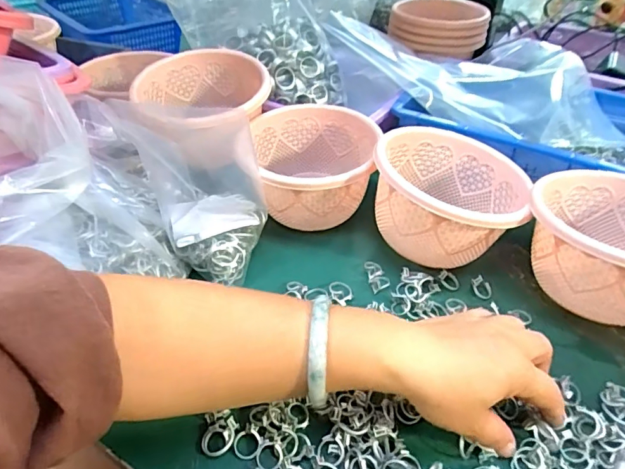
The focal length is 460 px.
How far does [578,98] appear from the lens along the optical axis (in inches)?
22.64

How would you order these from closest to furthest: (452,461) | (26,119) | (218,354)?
(218,354), (452,461), (26,119)

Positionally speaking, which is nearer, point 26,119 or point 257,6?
point 26,119

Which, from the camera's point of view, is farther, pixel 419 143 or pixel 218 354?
pixel 419 143

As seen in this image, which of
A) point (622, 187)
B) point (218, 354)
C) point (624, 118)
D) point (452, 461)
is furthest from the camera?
point (624, 118)

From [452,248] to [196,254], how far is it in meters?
0.231

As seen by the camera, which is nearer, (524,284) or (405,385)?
(405,385)

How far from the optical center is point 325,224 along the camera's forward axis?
19.12 inches

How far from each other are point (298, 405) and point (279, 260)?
0.163 m

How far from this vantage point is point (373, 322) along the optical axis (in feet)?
0.929

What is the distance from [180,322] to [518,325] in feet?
0.757

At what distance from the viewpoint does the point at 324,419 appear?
0.328 meters

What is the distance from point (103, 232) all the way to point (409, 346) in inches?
11.06

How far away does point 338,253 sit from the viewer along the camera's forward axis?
471 mm

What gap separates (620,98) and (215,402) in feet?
1.950

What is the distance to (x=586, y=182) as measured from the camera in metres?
0.434

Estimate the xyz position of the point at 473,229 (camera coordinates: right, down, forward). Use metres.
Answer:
(0.136, -0.005, 0.386)

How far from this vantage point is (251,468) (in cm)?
30.4

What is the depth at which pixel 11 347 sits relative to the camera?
20.3cm

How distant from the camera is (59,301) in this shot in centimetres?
21.8

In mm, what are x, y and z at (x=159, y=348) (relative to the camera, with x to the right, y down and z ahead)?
(-85, 63, 253)

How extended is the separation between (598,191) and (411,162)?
17.9 cm

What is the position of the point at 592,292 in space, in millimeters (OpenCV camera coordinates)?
(223, 46, 364)
